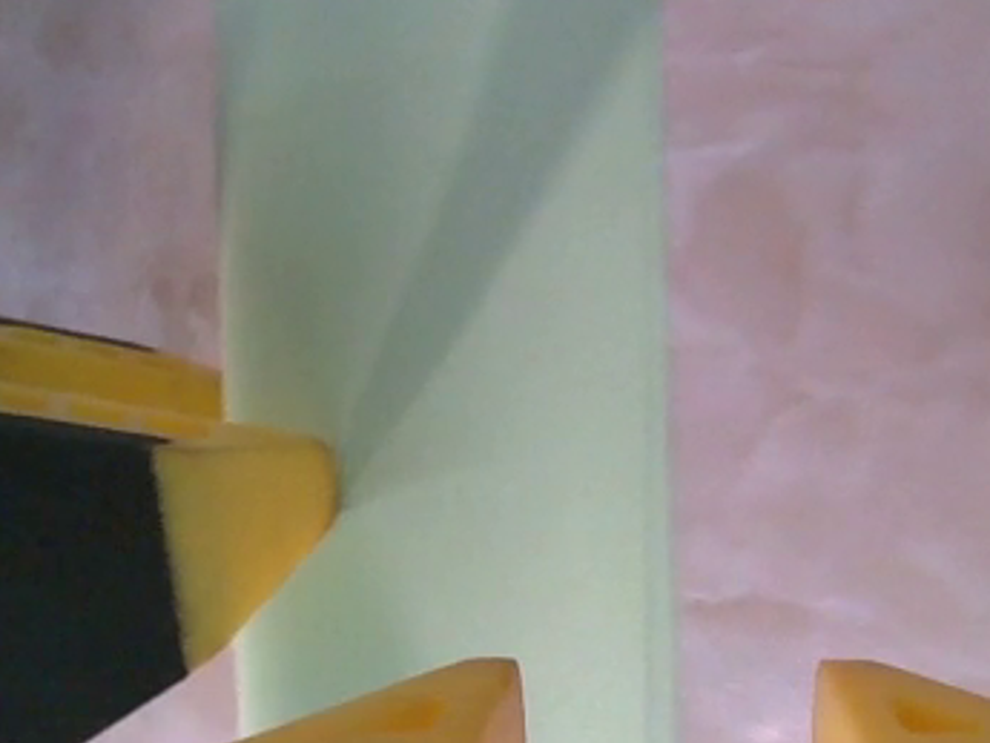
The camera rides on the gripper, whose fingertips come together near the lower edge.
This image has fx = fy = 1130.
Query: find the forward offset of the green paper at [443, 78] from the fingertips along the approach axis
I need it in inches.
Result: Around 4.8 inches to go.
Query: Do you need to move left to be aligned with the green paper at [443, 78]? Return a boolean.
Result: true
Query: From the gripper's perspective, how far above or below its aim is the green paper at [443, 78] in inches?
Result: Jog 0.8 inches up.
